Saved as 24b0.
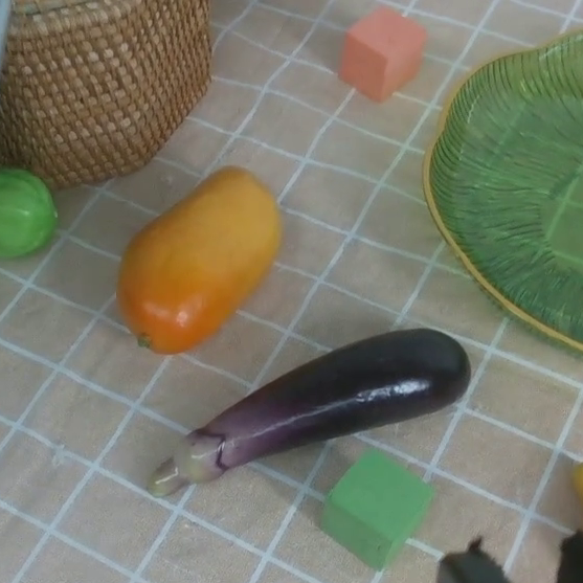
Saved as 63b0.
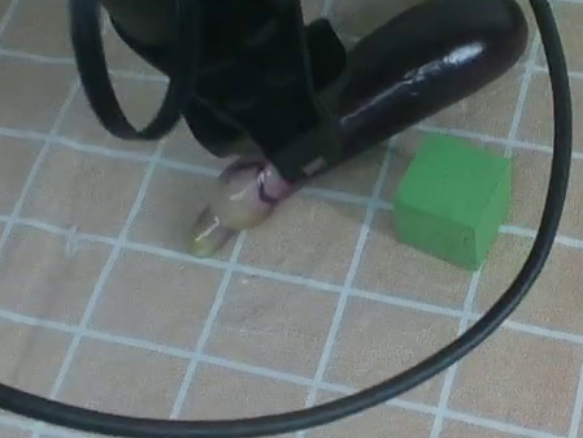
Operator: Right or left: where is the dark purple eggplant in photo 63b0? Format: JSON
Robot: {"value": "right"}
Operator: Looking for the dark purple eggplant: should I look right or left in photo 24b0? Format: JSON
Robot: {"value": "right"}
